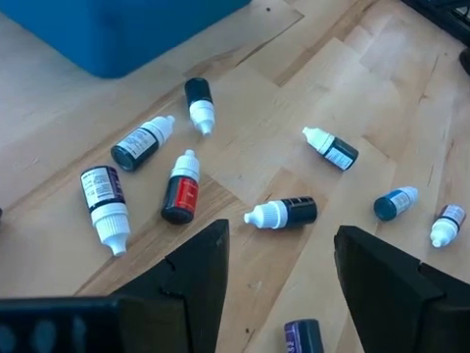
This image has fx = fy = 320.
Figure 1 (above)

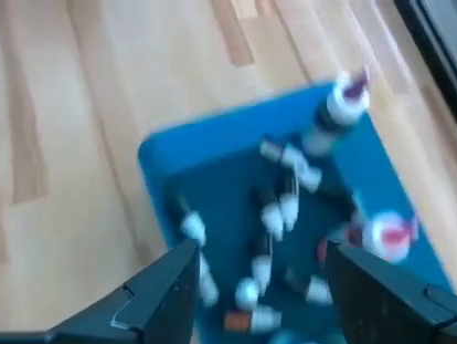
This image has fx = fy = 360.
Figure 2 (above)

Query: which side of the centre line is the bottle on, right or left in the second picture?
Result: right
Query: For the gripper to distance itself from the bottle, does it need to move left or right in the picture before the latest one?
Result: right
